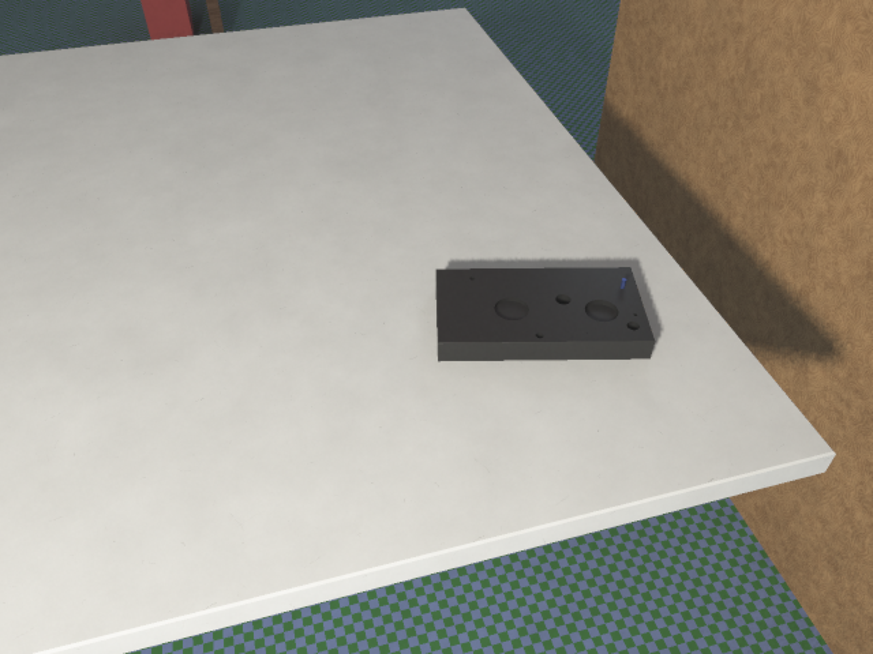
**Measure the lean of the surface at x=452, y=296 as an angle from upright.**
Around 90 deg

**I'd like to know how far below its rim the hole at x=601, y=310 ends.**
Around 0.6 centimetres

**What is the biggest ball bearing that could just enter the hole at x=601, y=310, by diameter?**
Around 3.3 centimetres

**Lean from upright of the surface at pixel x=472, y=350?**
Around 0 deg

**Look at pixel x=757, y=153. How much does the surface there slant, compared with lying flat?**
Around 90 deg

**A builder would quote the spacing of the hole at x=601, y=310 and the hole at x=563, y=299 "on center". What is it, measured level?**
Around 3.9 centimetres

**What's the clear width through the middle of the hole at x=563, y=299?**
Around 1.5 centimetres

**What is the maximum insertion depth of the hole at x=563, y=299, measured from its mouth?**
Around 1.0 centimetres

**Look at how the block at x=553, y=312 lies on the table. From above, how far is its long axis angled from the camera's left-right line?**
Around 1 deg

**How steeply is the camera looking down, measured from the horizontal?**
Around 43 deg

